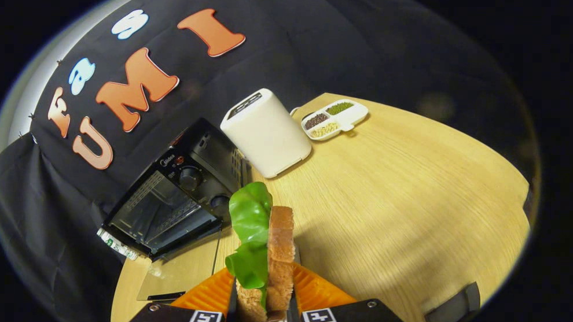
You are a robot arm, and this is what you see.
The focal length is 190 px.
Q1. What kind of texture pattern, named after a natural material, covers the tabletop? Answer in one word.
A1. Woodgrain

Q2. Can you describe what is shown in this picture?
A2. A gripper holds a piece of bread and a green lettuce-like leaf over a light wooden table with a black oven, a white appliance and a divided white dish, in front of a black cloth with orange and blue letters.

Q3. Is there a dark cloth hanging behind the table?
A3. Yes, there is.

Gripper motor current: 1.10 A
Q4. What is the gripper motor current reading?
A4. The gripper motor current is 1.10 A.

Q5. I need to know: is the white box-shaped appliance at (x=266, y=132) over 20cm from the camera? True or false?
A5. True

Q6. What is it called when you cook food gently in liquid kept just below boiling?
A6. Simmering

